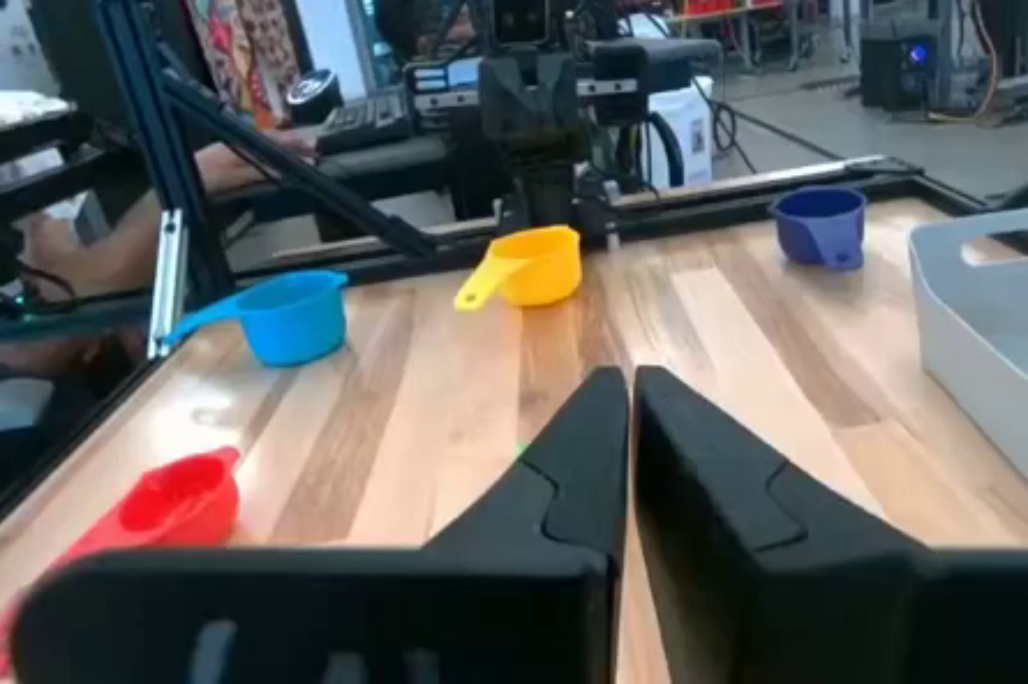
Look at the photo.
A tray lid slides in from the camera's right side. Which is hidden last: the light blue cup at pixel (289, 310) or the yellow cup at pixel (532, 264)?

the light blue cup

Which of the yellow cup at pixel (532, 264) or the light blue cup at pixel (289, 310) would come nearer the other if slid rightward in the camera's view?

the light blue cup

